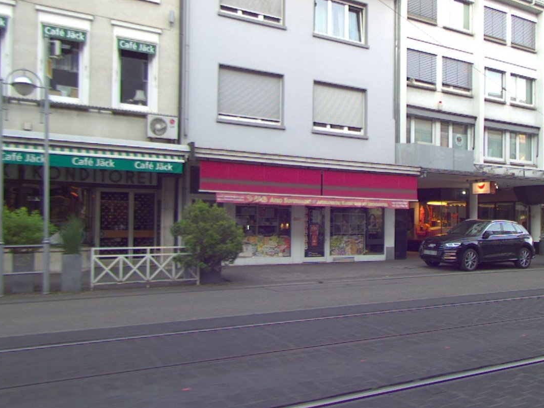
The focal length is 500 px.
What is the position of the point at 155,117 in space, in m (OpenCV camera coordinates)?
(-3.46, -2.47, 15.36)

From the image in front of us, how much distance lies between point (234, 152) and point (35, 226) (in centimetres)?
588

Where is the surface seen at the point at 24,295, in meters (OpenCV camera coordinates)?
(-4.98, 1.77, 10.61)

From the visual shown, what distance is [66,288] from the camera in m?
11.2

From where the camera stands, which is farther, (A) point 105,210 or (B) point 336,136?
(B) point 336,136

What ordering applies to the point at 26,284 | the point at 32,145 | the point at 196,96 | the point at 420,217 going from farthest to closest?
the point at 420,217, the point at 196,96, the point at 32,145, the point at 26,284

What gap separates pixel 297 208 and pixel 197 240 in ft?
19.5

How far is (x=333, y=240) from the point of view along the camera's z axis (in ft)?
60.7

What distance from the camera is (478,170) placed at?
19.7 m

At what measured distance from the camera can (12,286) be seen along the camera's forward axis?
11.1 meters

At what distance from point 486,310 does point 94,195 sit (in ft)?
40.3

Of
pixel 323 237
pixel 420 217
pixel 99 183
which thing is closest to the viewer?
pixel 99 183

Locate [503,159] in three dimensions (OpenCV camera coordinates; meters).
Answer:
(11.15, -2.05, 23.31)

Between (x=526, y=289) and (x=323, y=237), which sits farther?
(x=323, y=237)

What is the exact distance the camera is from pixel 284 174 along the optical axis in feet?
52.8

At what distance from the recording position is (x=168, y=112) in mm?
15759

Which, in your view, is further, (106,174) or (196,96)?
(196,96)

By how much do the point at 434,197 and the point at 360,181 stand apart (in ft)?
33.8

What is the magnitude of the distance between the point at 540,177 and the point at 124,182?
17.4 metres

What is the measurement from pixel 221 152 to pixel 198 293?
5.50 metres

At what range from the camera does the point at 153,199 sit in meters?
16.7

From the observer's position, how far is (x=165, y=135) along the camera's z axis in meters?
15.5

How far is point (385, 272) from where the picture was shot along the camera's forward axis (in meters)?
14.6
